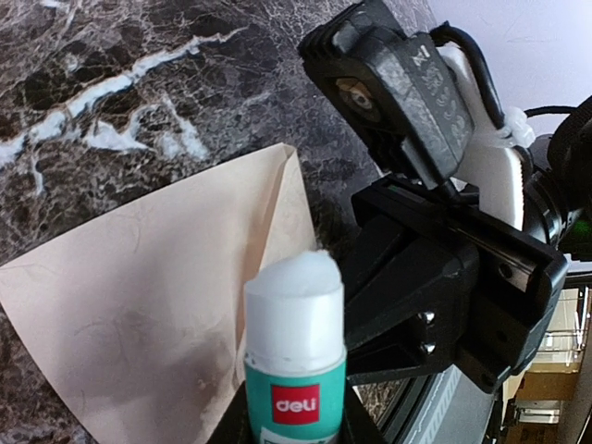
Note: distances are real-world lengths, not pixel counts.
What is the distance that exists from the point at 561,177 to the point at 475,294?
0.087 m

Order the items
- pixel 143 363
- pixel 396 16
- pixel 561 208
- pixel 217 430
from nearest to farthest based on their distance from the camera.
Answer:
pixel 217 430 < pixel 143 363 < pixel 561 208 < pixel 396 16

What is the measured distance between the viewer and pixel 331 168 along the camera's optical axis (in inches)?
6.41

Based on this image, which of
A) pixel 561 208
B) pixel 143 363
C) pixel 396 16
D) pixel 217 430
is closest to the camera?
pixel 217 430

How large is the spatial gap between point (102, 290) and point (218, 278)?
41mm

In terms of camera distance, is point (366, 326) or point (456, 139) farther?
point (366, 326)

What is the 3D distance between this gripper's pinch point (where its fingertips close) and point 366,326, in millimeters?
31

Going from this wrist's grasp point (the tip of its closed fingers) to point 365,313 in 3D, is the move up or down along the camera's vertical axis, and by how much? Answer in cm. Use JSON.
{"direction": "up", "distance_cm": 2.4}

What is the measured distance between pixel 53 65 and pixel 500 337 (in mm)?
178

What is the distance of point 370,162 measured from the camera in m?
0.194

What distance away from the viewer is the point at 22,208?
2.52 inches

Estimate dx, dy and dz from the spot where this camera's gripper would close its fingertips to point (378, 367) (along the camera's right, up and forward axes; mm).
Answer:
(34, -5, 24)

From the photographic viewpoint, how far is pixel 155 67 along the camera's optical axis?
9.6 centimetres

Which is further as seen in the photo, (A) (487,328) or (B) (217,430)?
(A) (487,328)

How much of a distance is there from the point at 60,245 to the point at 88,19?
0.247 feet

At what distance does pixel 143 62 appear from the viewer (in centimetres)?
9.3

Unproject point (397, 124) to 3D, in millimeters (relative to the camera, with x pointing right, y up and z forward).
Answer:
(28, 26, 76)

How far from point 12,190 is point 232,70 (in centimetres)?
9.5

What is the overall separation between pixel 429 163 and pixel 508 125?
0.029 meters

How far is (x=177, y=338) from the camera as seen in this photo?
0.093m

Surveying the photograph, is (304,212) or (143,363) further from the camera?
(304,212)

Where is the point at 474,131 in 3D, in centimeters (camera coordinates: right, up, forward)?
(5.5, 2.7, 8.1)

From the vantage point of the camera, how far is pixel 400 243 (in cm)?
11.4

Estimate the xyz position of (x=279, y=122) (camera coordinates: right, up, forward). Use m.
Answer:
(-0.004, 0.045, 0.139)

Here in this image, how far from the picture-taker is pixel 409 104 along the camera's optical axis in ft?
0.222

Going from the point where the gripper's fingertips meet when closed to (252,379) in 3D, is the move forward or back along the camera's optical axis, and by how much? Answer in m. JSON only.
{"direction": "back", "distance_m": 0.032}

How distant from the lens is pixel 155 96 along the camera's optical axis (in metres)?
0.096
